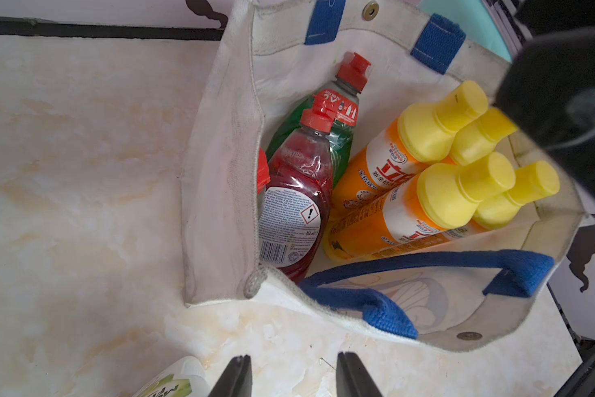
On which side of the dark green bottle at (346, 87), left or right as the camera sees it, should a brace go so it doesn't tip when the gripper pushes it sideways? Right
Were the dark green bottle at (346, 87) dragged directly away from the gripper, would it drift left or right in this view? Right
